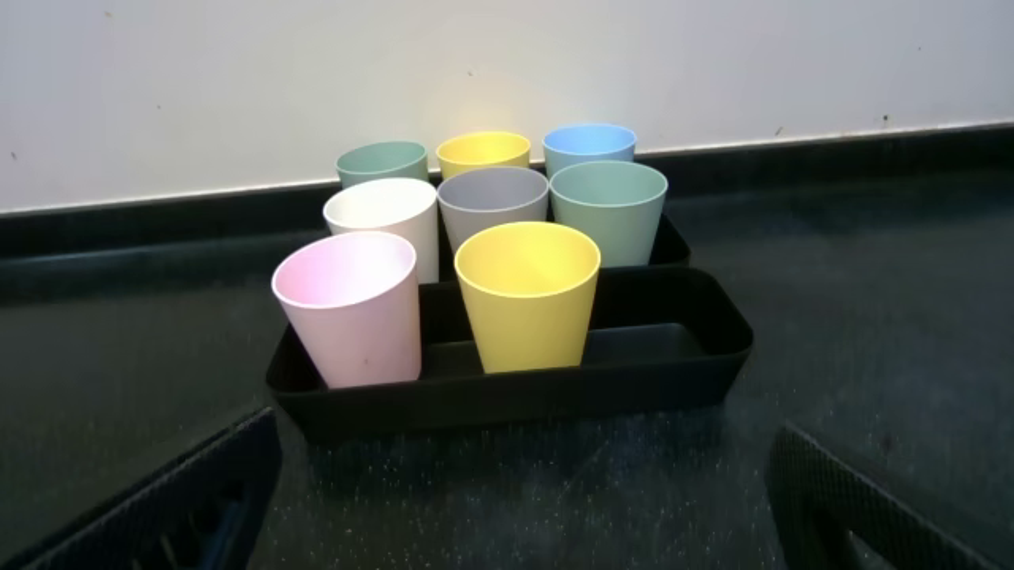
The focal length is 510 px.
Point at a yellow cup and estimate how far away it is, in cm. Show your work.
Pixel: (526, 262)
Opposite edges: (524, 221), (536, 368)
Span in pixels = sqrt((536 - 524)**2 + (368 - 221)**2) = 147 px
Actual span ~ 9.4 cm
Distance from the camera = focal length * actual span / span in pixels = 510 * 9.4 / 147 = 32.6 cm
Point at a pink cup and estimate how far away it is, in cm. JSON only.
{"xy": [343, 282], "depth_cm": 32.6}
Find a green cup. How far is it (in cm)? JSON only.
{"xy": [607, 190], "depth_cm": 41.1}
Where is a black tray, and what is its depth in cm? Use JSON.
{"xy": [670, 338], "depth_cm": 36.4}
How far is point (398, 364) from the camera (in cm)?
30.7
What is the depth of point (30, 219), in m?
0.544
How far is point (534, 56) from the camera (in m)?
0.520
